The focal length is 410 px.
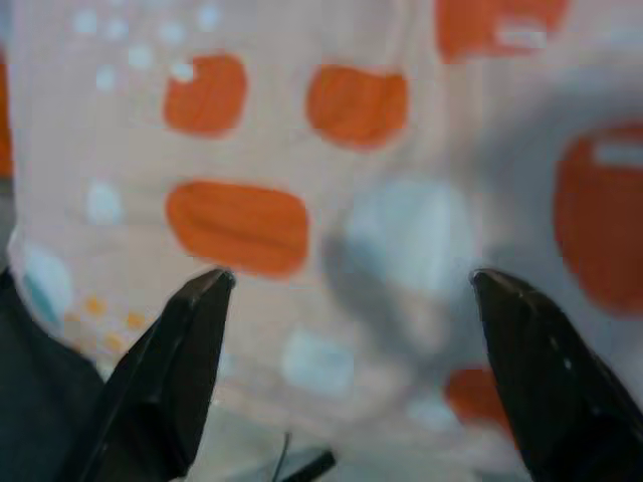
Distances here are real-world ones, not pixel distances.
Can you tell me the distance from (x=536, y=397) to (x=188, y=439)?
0.224 feet

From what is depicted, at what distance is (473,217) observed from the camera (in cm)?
15.1

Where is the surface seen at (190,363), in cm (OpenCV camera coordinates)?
(-2.7, 2.4, 8.0)

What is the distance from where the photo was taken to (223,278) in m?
0.103

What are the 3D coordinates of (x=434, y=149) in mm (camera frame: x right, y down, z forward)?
(41, -34, 154)

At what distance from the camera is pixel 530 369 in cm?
8.2

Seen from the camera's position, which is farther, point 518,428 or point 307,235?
point 307,235

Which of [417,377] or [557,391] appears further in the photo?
[417,377]

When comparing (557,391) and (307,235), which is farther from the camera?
(307,235)

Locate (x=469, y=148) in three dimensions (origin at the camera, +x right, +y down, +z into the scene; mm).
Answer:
(53, -33, 149)

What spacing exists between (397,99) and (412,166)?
2.7 centimetres

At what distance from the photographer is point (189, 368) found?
0.260ft

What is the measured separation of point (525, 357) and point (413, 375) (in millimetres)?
99

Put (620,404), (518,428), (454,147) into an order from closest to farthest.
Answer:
1. (620,404)
2. (518,428)
3. (454,147)

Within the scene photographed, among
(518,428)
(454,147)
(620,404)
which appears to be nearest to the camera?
(620,404)

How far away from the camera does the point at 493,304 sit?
0.101 meters

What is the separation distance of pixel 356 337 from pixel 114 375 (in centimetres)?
12.6

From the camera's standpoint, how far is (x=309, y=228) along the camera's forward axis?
0.177m

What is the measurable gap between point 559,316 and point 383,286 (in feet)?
0.300

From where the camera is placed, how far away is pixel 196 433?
8.4 centimetres

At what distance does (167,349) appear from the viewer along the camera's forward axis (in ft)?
0.243

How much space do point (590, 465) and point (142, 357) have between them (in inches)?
3.12

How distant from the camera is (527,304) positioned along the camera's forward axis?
86 millimetres
